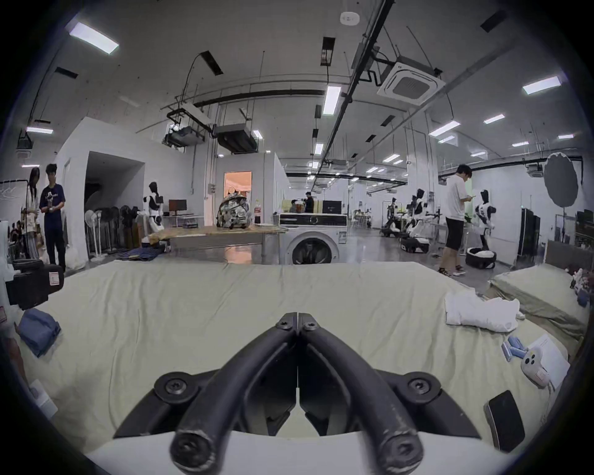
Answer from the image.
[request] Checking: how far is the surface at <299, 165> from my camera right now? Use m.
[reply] 8.335 m
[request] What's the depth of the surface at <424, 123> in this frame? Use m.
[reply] 4.818 m
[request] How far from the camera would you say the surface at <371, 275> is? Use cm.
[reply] 78.7 cm
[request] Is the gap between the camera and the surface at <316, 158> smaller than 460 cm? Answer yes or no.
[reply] no
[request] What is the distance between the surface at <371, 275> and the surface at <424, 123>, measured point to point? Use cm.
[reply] 778.9 cm
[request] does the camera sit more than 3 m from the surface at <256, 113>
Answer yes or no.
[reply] yes
